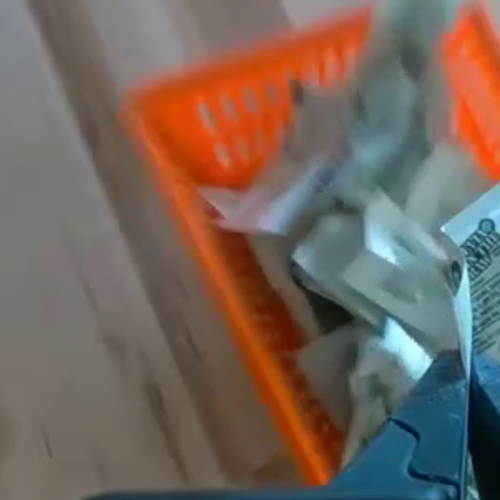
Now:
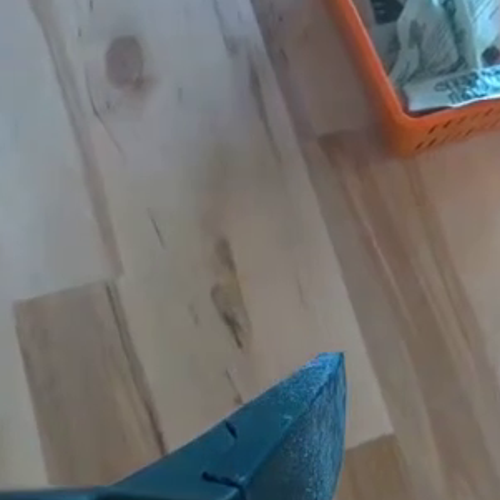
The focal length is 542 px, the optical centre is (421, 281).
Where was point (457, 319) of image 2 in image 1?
out of view
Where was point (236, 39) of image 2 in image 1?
[122, 334]
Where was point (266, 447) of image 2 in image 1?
on the gripper
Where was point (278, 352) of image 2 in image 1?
out of view
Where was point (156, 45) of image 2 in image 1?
[3, 369]
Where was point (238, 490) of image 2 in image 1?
on the gripper
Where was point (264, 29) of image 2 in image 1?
[163, 310]
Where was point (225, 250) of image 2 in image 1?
out of view
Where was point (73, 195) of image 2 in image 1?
out of view
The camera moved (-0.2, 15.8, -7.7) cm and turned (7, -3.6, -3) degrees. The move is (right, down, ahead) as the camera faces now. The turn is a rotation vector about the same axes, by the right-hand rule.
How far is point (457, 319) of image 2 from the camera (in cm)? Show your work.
In image 1: out of view, so can't triangulate
Depth ≈ 25.5 cm
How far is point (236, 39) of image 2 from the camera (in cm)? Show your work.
In image 1: (122, 334)
Lens distortion: small
With the camera's turn undone = (122, 334) rotated by (-7, 3.6, 3) degrees = (156, 384)
Disparity in y = 384 − 39 = 345 px
Pixels from centre = 384 − 281 = 103 px
Depth = (focal length × move down − pixels from centre × move ahead) ÷ disparity = (542 × 15.8 − 103 × (-7.7)) ÷ 345 = (8563.6 − (-793.1)) ÷ 345 = 9356.7 ÷ 345 = 27.1 cm
